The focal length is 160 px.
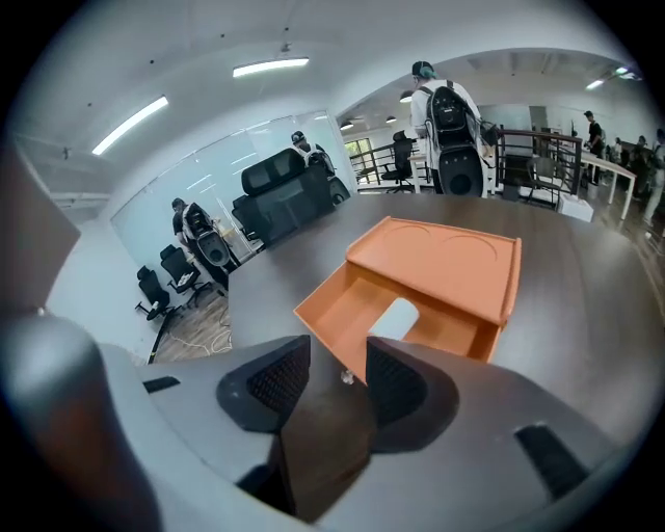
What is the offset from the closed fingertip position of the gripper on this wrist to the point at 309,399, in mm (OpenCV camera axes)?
(-29, 130, 64)

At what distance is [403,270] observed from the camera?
0.208m

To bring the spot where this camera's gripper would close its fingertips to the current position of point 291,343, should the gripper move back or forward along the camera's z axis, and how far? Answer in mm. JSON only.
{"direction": "back", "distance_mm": 22}

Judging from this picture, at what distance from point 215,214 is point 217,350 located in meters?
2.492

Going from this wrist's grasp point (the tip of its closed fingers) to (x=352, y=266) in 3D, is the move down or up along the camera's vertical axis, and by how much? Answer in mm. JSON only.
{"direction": "up", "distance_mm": 47}

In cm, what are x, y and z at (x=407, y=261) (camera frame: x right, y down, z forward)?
(10.5, -0.3, 21.8)

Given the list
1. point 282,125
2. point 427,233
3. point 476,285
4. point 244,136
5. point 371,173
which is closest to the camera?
point 476,285

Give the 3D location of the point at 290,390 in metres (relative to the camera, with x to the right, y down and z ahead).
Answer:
(-0.026, 0.072, 0.073)

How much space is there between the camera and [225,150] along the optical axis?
2.264 m

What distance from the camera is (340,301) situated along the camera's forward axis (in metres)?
0.288

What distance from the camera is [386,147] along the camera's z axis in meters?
2.832

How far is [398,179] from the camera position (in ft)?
8.529

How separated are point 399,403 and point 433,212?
0.497 m

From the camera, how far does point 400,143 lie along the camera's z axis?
2.288m

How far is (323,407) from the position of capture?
15.7cm

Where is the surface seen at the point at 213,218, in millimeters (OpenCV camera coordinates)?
(-2358, -860, 2519)

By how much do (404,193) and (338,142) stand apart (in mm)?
3994

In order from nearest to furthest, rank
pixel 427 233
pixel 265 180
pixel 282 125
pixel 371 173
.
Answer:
1. pixel 427 233
2. pixel 265 180
3. pixel 282 125
4. pixel 371 173

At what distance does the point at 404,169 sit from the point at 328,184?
2.422 m

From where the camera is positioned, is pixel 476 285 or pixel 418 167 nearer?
pixel 476 285

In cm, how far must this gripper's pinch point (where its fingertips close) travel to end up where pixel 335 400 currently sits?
13.2

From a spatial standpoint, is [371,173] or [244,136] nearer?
[244,136]

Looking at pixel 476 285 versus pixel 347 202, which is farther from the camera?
pixel 347 202

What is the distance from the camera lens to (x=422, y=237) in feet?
0.796

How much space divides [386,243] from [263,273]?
418mm

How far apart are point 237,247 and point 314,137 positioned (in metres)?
3.070

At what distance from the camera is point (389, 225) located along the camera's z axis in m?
0.304
